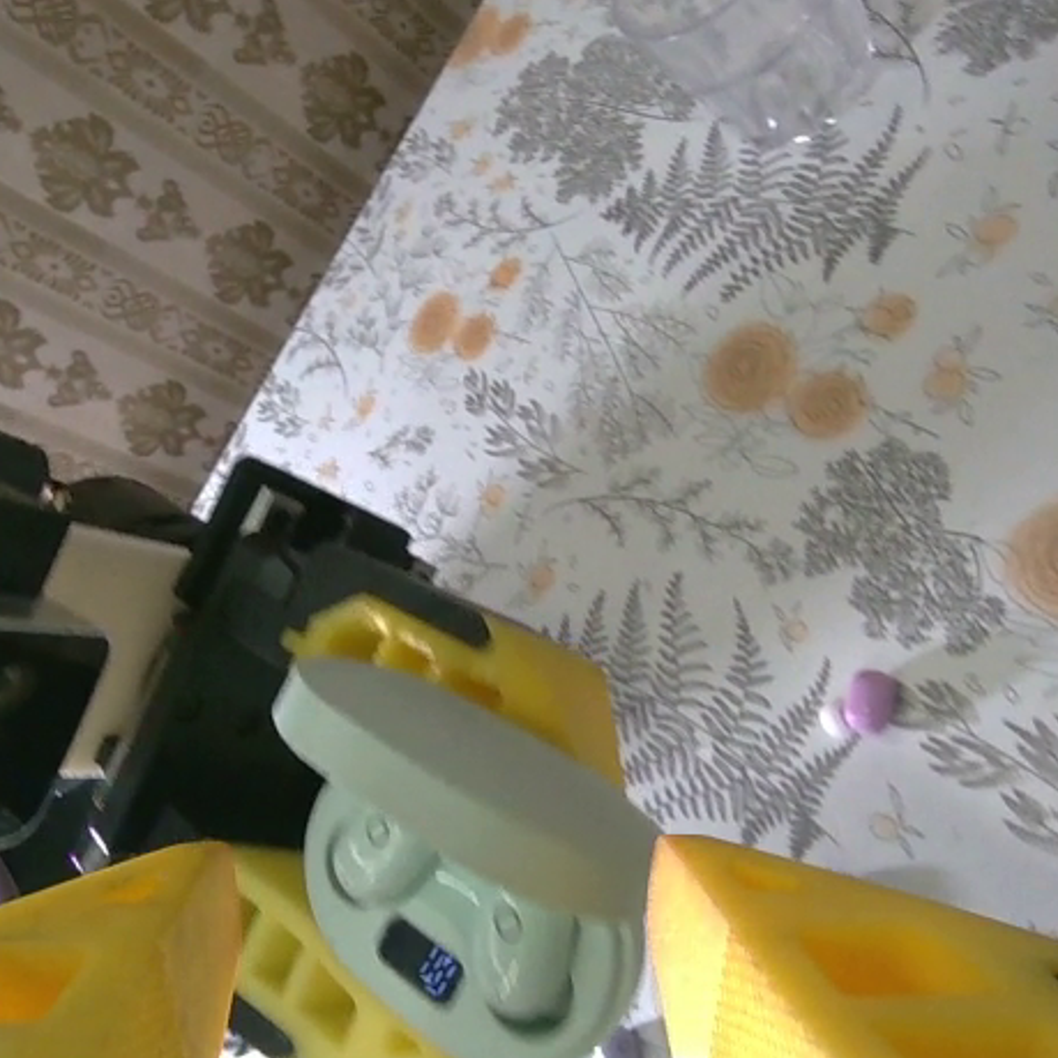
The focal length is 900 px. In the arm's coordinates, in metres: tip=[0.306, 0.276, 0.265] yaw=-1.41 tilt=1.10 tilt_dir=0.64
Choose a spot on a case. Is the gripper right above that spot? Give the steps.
Case: at (496, 930)
Where the gripper would land: (514, 889)
Error right in the picture ≈ -0.024 m
Error up in the picture ≈ -0.002 m
Picture right, in the arm's axes = (cos(yaw), sin(yaw)) = (cos(-1.41), sin(-1.41)) = (0.160, -0.987)
Picture up, in the arm's axes = (-sin(yaw), cos(yaw)) = (0.987, 0.160)
Move = error right * picture right + error up * picture up = -0.024 * (0.160, -0.987) + (-0.002) * (0.987, 0.160) = (-0.006, 0.023) m
Target = tip + move = (0.306, 0.276) + (-0.006, 0.023) = (0.300, 0.299) m
Distance to move = sqrt((-0.006)^2 + 0.023^2) = 0.024 m
Lined up (within 0.02 m)? 0.024 >= 0.02, so no
